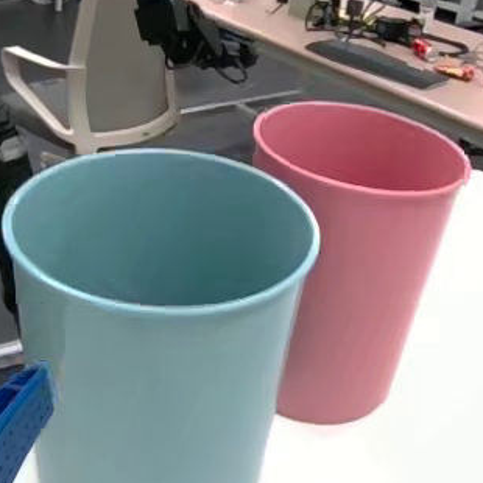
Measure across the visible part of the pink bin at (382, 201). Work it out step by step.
Actual size ≈ 25.2 cm
Edge pixels: (356, 107), (384, 398)
Apparent size = √((384 - 356)² + (398 - 107)²) = 292 px
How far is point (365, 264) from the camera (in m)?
0.418
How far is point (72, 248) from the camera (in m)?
0.376
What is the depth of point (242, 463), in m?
0.351
